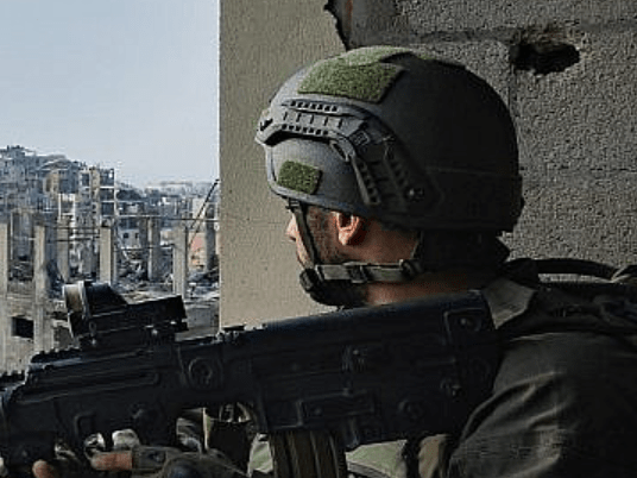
- the bullet hole in wall @ <543, 55> depth estimate: 7.6 ft
- the combat helmet @ <393, 151> measured width: 0.8 ft
- distance the helmet strap @ <345, 272> to the bullet hole in wall @ <543, 55>: 1.7 ft
- length (the bullet hole in wall @ <543, 55>): 0.3 ft
